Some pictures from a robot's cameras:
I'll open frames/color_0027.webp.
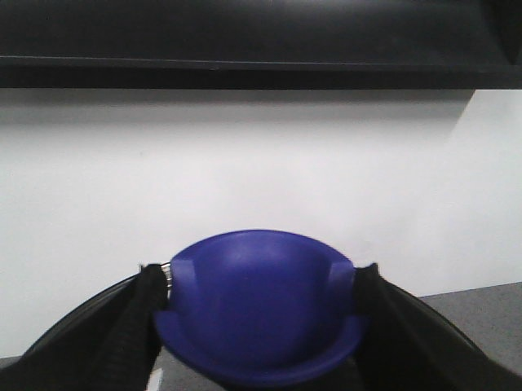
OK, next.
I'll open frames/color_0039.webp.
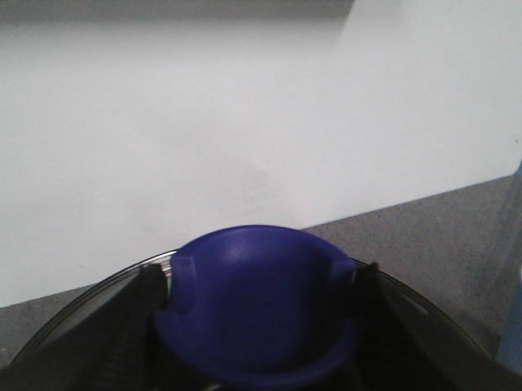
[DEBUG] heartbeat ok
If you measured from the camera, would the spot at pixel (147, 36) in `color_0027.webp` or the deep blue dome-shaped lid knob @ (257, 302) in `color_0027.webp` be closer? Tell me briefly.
the deep blue dome-shaped lid knob @ (257, 302) in `color_0027.webp`
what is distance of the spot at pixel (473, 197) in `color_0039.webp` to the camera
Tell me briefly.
About 60.7 cm from the camera.
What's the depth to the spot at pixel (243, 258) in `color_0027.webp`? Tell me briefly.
13.2 cm or so.
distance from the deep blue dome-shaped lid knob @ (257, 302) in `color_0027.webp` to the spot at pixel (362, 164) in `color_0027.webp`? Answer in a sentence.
It comes to 35.4 cm.
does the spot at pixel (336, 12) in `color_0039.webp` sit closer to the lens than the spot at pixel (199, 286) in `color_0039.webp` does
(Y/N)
N
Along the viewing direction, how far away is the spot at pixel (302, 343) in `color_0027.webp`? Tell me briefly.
Roughly 11.1 cm.
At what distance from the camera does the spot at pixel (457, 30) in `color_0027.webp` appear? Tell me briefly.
Around 37.7 cm.
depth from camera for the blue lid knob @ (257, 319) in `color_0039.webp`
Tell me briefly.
11.3 cm or so.
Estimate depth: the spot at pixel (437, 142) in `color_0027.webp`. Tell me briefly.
Estimated at 47.0 cm.
